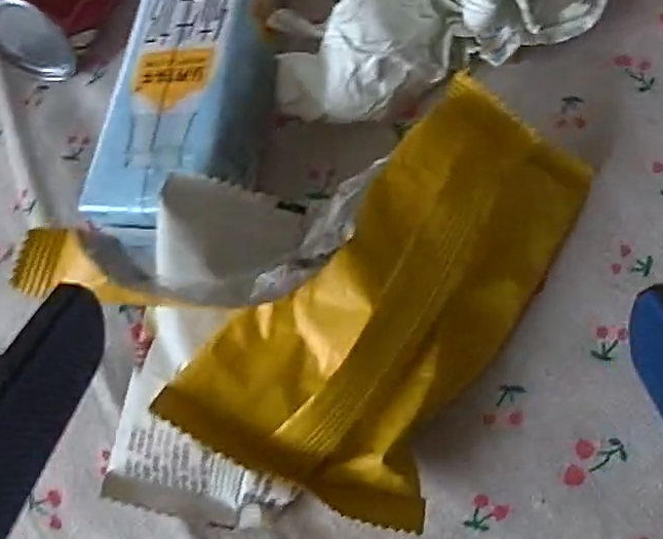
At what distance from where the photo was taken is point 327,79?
192mm

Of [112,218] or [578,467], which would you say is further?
[112,218]

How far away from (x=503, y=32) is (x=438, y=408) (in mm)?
114

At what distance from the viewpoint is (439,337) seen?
0.529 feet

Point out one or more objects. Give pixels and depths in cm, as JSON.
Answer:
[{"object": "yellow foil wrapper", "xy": [390, 319], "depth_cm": 15.3}]

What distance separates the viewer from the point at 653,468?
0.16 m

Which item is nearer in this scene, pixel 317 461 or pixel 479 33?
pixel 317 461

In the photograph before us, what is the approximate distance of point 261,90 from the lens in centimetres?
20.2

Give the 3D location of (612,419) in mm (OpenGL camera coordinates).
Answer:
(77, -46, -163)

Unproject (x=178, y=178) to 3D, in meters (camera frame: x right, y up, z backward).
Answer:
(-0.043, 0.024, -0.172)

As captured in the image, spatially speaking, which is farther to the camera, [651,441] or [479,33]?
[479,33]

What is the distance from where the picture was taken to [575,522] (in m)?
0.16

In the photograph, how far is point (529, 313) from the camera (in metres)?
0.18

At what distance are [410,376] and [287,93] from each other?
0.319 ft

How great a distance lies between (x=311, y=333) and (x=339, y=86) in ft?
0.27

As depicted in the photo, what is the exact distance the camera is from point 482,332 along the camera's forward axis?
17.0 centimetres

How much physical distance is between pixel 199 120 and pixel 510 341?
111 millimetres

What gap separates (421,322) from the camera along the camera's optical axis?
0.16 meters
